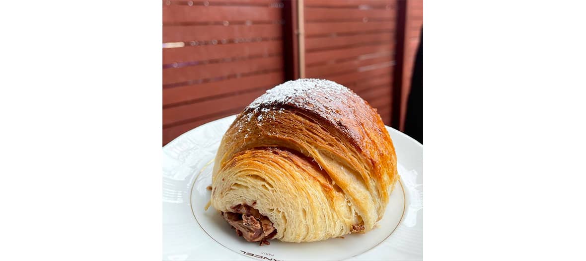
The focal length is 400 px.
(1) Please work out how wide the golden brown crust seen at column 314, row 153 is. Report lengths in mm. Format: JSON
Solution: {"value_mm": 99}
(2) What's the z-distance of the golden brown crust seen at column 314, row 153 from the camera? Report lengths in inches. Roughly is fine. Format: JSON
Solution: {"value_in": 9}
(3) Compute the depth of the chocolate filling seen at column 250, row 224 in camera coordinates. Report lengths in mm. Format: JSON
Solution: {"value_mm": 213}
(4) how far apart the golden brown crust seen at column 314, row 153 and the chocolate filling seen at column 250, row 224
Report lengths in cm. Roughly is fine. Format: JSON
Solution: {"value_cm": 5}
